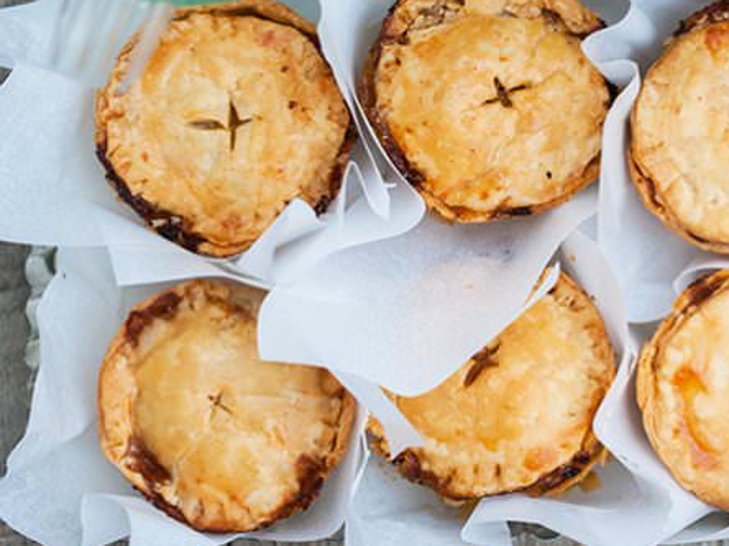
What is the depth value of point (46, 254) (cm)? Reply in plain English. Looking through the camera, point (46, 254) is about 65.5 centimetres away.
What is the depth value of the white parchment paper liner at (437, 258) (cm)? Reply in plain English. Looking through the camera, the white parchment paper liner at (437, 258) is about 63.6 centimetres away.
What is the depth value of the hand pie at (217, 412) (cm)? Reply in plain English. Looking through the camera, the hand pie at (217, 412) is about 62.7 centimetres away.
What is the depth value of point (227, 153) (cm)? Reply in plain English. Looking through the camera, point (227, 153) is about 61.7 centimetres away.
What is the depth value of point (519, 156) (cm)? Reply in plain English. Looking through the camera, point (519, 156) is about 61.1 centimetres away.
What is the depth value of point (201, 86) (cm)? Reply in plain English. Looking through the camera, point (201, 86) is about 62.0 centimetres away.
